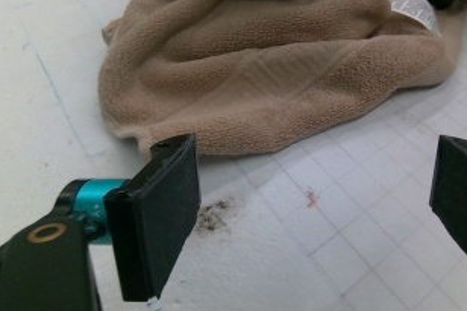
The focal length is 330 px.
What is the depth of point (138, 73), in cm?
21.2
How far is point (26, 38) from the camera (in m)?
0.271
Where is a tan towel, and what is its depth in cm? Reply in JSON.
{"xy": [266, 53], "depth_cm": 21.9}
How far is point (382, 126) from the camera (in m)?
0.220
